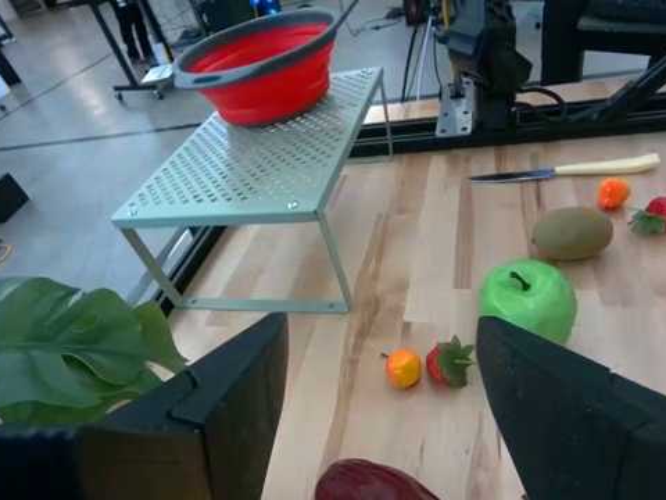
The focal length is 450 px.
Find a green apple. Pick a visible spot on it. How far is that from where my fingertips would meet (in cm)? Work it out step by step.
Where the fingertips would meet: at (384, 332), depth ≈ 11.0 cm
Green apple: at (527, 296), depth ≈ 33.9 cm
Ahead = object depth - fingertip depth = 33.9 - 11.0 = 22.9 cm
Right of the fingertips ≈ 13.0 cm
Down from the fingertips ≈ 1.3 cm
Straight-line distance = √(ahead² + right² + down²) = √(22.9² + 13.0² + 1.3²) = 26.4 cm
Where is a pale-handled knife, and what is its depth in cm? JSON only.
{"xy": [626, 165], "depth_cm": 51.7}
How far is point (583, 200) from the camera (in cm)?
50.3
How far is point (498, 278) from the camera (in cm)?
35.8
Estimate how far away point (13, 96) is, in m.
4.726
